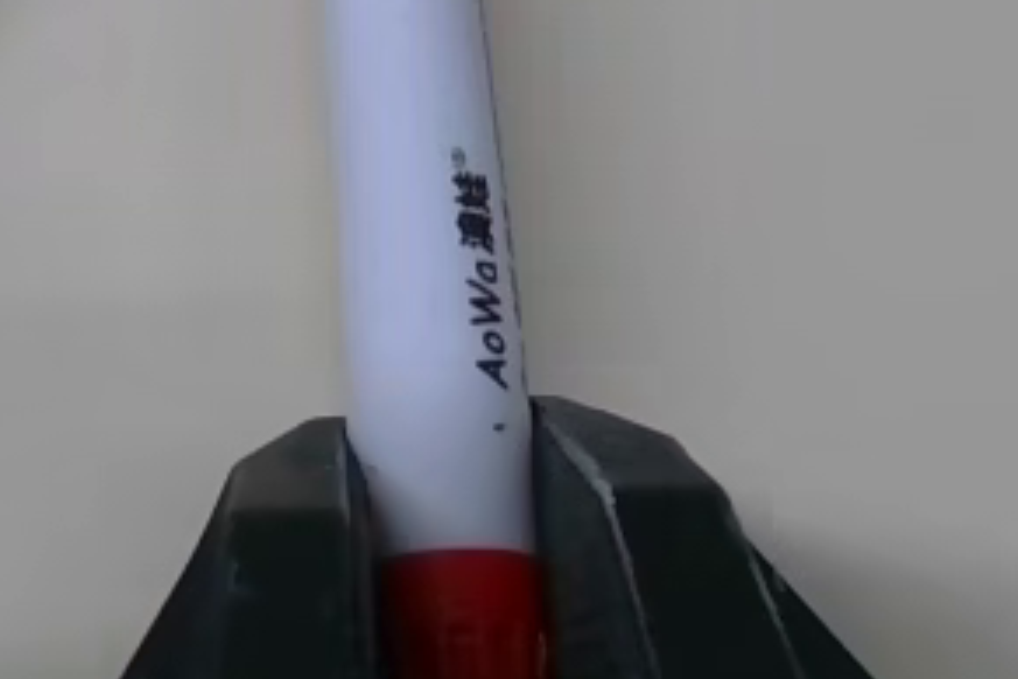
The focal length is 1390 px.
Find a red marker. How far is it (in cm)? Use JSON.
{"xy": [432, 302], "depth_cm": 9.6}
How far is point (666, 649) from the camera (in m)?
0.068
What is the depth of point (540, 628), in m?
0.087
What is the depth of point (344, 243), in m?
0.103
